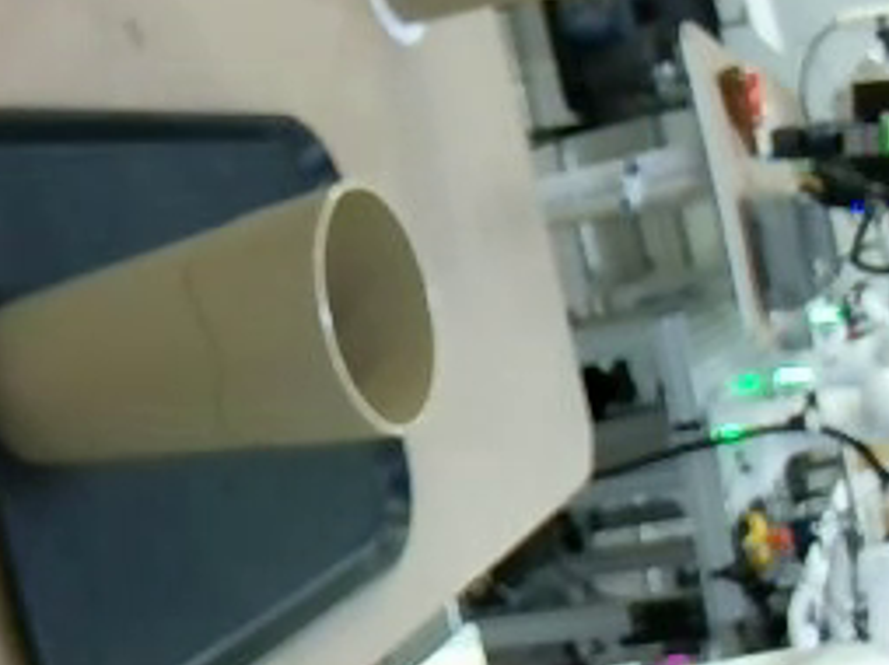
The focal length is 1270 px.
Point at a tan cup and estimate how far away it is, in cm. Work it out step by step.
Pixel: (274, 327)
Edge pixels: (175, 243), (239, 447)
Span in the image = sqrt((239 - 175)^2 + (447 - 243)^2) = 214 px
True span: about 7.1 cm
Distance = focal length * true span / span in the image = 1270 * 7.1 / 214 = 42.1 cm
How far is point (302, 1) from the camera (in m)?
0.785
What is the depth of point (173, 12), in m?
0.646
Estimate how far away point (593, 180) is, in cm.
238.7
